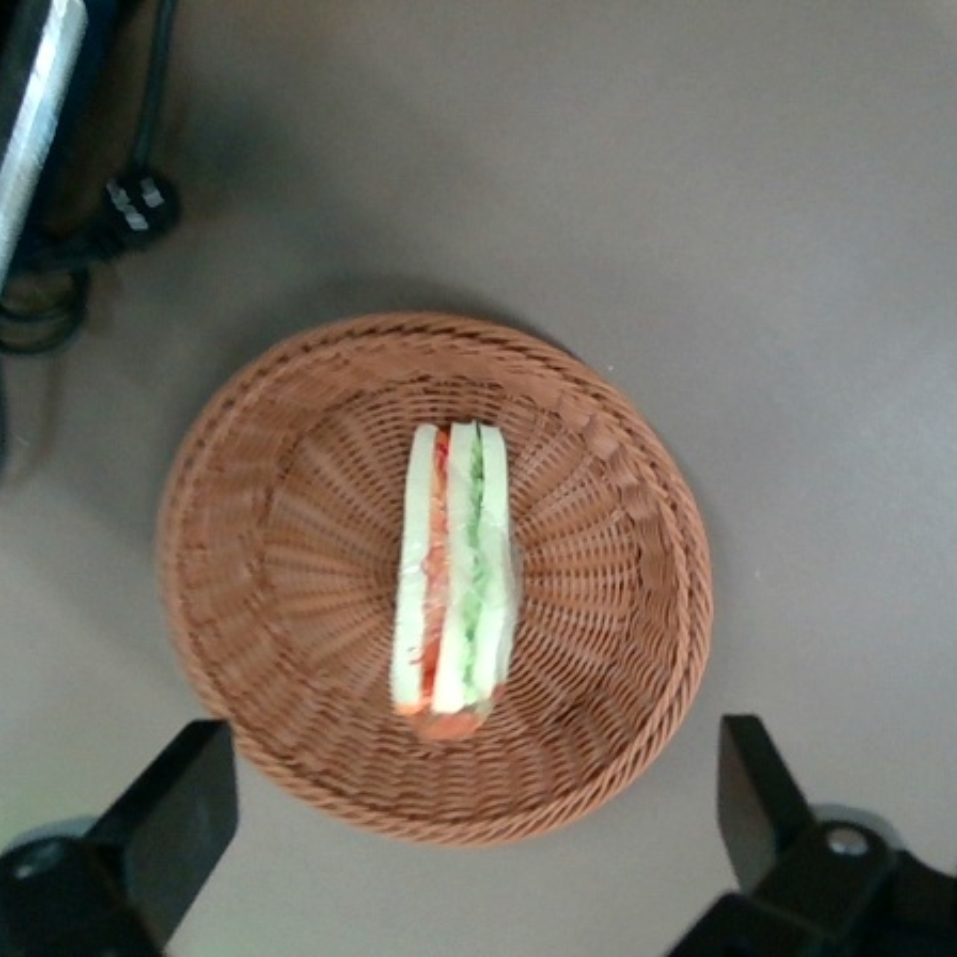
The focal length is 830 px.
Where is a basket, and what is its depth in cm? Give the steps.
Pixel: (278, 573)
Edges: (161, 578), (710, 578)
Size in pixels = 710 - 161 = 549 px
Actual size: about 28.8 cm
Depth = focal length * actual size / size in pixels = 830 * 28.8 / 549 = 43.5 cm
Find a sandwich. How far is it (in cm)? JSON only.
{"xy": [453, 569], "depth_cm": 38.5}
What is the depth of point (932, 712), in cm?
47.3
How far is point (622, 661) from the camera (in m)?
0.47
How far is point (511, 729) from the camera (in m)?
0.49
